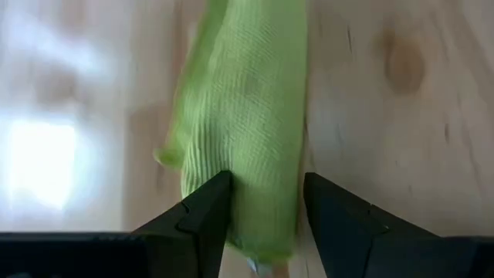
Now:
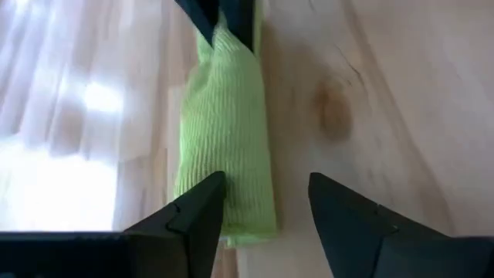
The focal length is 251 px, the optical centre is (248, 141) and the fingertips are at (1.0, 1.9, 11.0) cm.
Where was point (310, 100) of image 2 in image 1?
[374, 43]
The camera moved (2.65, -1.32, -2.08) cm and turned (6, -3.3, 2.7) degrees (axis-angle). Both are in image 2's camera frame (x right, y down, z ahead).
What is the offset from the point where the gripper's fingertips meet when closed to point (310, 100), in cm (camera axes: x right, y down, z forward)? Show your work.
Match in image 1: (374, 43)
Lens distortion: small
With the camera's turn undone = (374, 43) rotated by (-6, 3.3, -2.7) degrees = (383, 64)
Shift in x = 383 − 310 = 73 px
Pixels from centre = 383 − 248 = 135 px
Depth = (focal length × move right − pixels from centre × move ahead) ÷ shift = (251 × 2.65 − 135 × (-2.08)) ÷ 73 = (665.15 − (-280.8)) ÷ 73 = 945.95 ÷ 73 = 13.0 cm
Right of the camera = (x − centre x) × depth ÷ focal length = (310 − 248) × 13.0 ÷ 251 = 3.2 cm
Down from the camera = (y − centre y) × depth ÷ focal length = (100 − 141) × 13.0 ÷ 251 = -2.1 cm
Offset = (right, down, depth) − fingertips = (3.2, -2.1, 13.0) − (1.0, 1.9, 11.0) = (2.2, -4.0, 2.0) cm
Between the fingers? no
